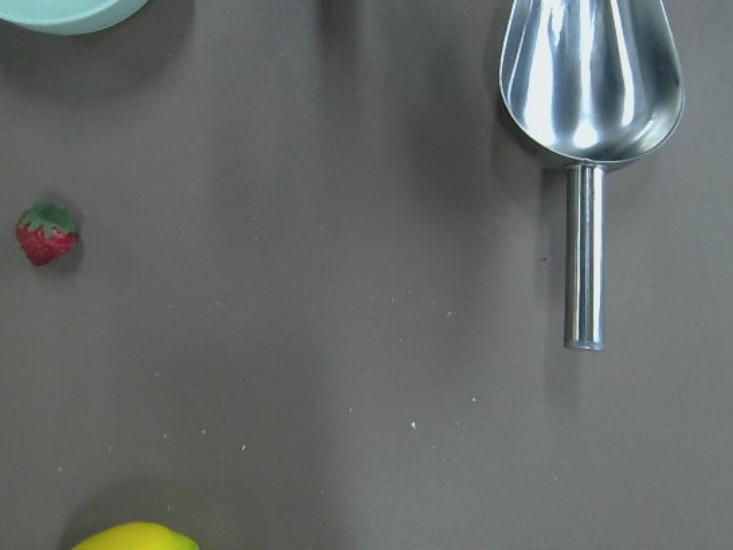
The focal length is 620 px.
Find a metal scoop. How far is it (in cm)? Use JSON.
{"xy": [592, 86], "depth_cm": 34.8}
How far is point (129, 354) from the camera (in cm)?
36.2
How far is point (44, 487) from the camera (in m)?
0.355
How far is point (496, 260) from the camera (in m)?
0.359
